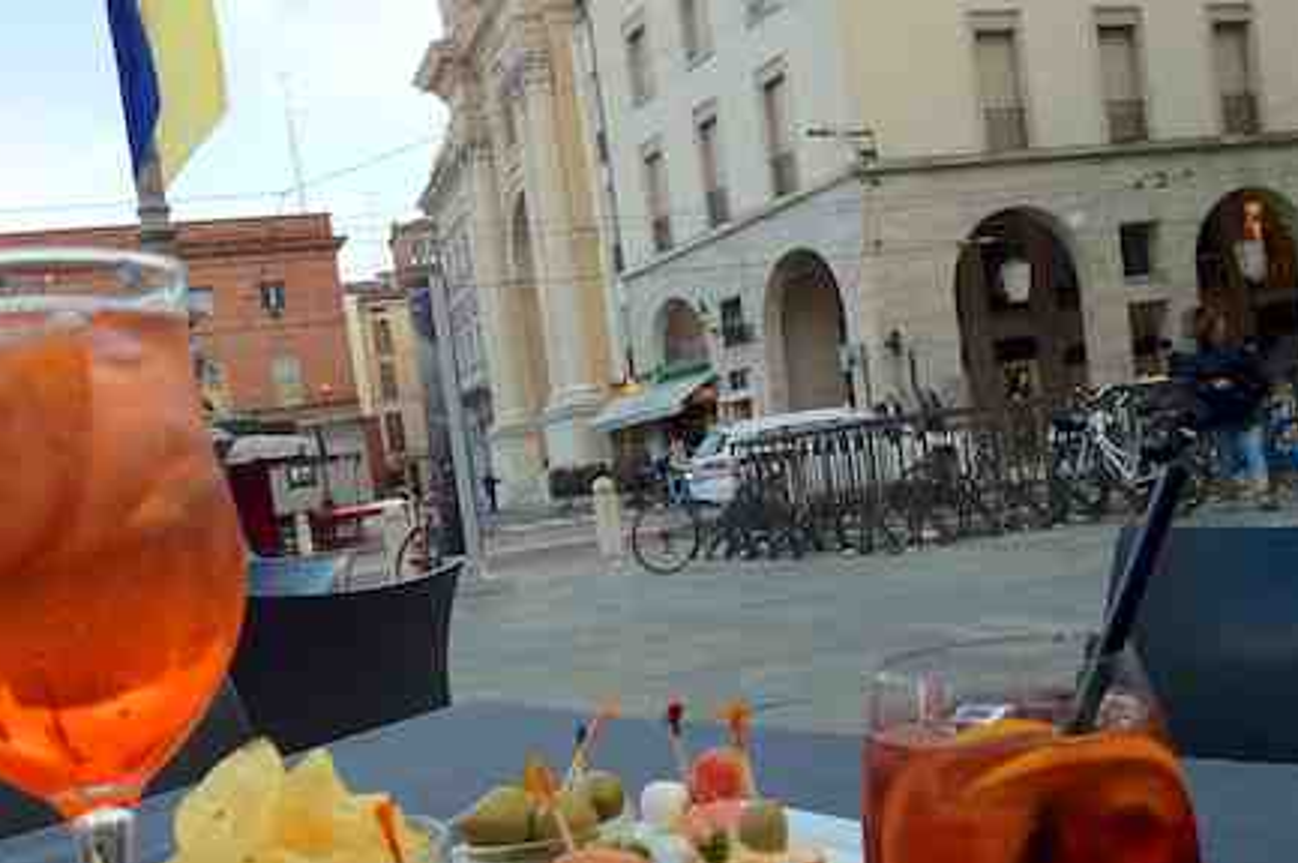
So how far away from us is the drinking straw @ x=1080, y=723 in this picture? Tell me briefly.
Along the camera's viewing axis, the drinking straw @ x=1080, y=723 is 52.3 cm out.

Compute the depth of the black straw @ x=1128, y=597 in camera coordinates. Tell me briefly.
In camera coordinates, the black straw @ x=1128, y=597 has a depth of 53.6 cm.

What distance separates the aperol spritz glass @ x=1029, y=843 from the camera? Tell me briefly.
In camera coordinates, the aperol spritz glass @ x=1029, y=843 has a depth of 51.0 cm.

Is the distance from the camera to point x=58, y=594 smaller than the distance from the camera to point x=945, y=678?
yes

